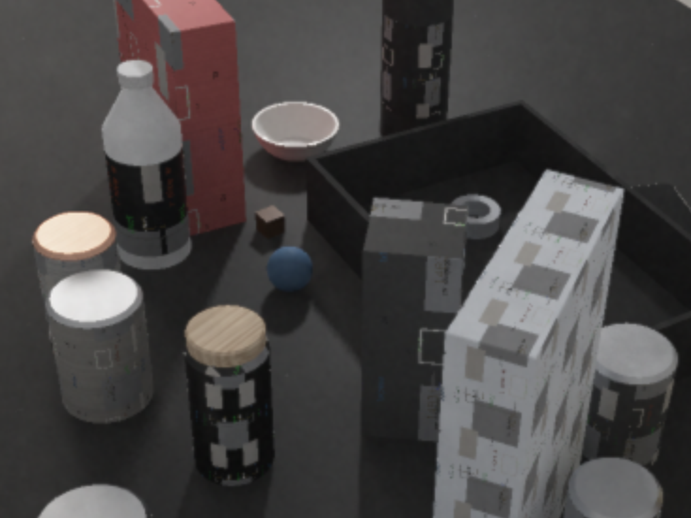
Q: quick q: the surface at (528,511) under 100 centimetres from the cam? Return a boolean.
A: true
Q: What's the distance to the surface at (70,289) from the camera position? A rough figure will do. Write numbers in words.
A: one hundred seven centimetres
Q: How far off is the surface at (157,387) from whoever took this picture? A rough figure will do. Write numbers in words.
A: one hundred fourteen centimetres
Q: The surface at (272,274) and the jar at (230,394): which one is nearer to the camera?
A: the jar at (230,394)
